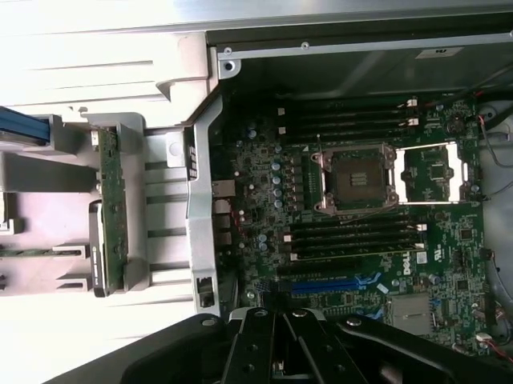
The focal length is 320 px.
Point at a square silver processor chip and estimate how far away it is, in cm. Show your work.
Location: (410, 311)
Edges: (391, 317), (430, 313)
Size in pixels = sqrt((430 - 391)^2 + (317 - 313)^2) = 39 px
True size: about 4.6 cm
Depth = focal length * true size / size in pixels = 320 * 4.6 / 39 = 37.7 cm
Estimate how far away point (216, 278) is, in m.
0.205
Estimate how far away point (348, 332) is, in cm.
9.9
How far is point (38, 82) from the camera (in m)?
0.368
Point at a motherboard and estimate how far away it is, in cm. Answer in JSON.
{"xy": [348, 207], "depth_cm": 35.3}
